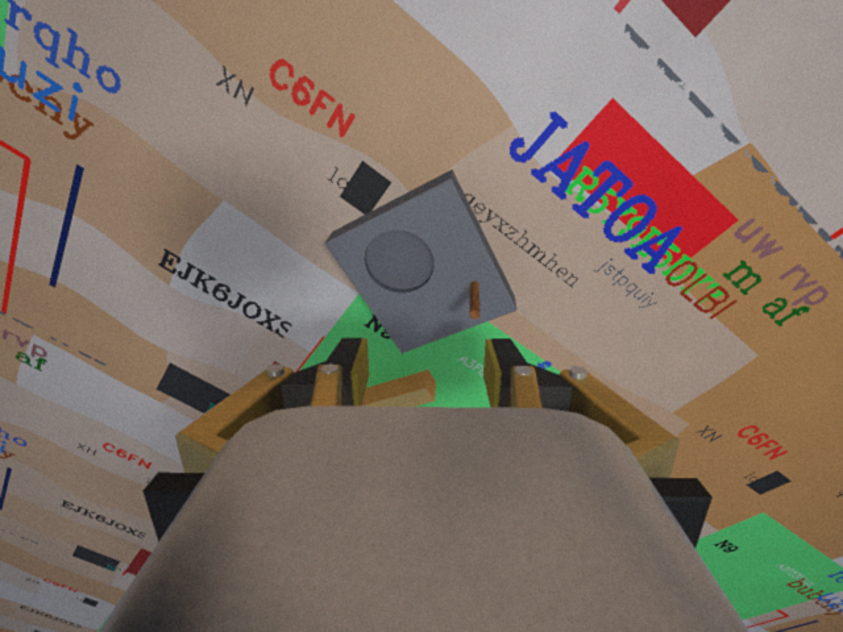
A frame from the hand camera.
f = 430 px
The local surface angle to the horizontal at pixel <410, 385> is 89°.
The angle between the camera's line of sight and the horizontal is 55°.
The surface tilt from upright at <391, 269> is 90°.
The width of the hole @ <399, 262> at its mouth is 3 cm.
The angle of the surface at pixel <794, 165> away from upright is 90°.
